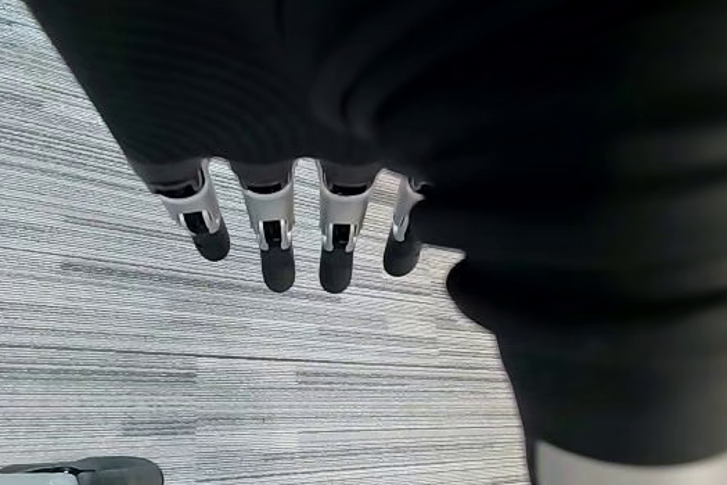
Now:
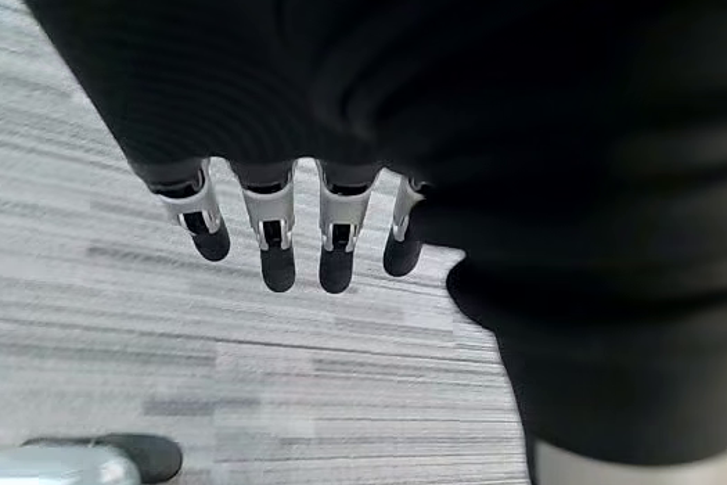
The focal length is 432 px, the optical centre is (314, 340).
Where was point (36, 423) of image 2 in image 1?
[10, 449]
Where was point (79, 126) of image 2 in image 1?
[52, 136]
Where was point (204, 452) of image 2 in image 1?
[185, 472]
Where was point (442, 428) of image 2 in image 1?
[427, 438]
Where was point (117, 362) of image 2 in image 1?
[94, 382]
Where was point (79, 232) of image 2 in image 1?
[52, 248]
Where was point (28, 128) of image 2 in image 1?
out of view
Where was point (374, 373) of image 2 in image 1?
[359, 384]
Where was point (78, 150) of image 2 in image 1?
[49, 162]
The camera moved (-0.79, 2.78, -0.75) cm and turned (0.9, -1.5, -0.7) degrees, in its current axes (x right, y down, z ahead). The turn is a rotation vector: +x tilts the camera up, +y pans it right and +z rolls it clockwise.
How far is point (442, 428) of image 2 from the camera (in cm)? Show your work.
In image 1: (427, 438)
Lens distortion: small
With the camera's turn undone = (427, 438) rotated by (-0.9, 1.5, 0.7) degrees = (438, 447)
Parallax in y = 447 - 428 = 19 px
Pixels from centre = 447 - 340 = 107 px
Depth = (focal length * move down - pixels from centre * move ahead) / parallax = (432 * 2.78 - 107 * (-0.75)) / 19 = (1200.96 - (-80.25)) / 19 = 1281.21 / 19 = 67.4 cm
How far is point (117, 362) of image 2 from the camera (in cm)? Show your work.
In image 1: (94, 382)
Lens distortion: small
With the camera's turn undone = (94, 382) rotated by (-0.9, 1.5, 0.7) degrees = (107, 386)
Parallax in y = 386 - 362 = 24 px
Pixels from centre = 386 - 340 = 46 px
Depth = (focal length * move down - pixels from centre * move ahead) / parallax = (432 * 2.78 - 46 * (-0.75)) / 24 = (1200.96 - (-34.5)) / 24 = 1235.46 / 24 = 51.5 cm
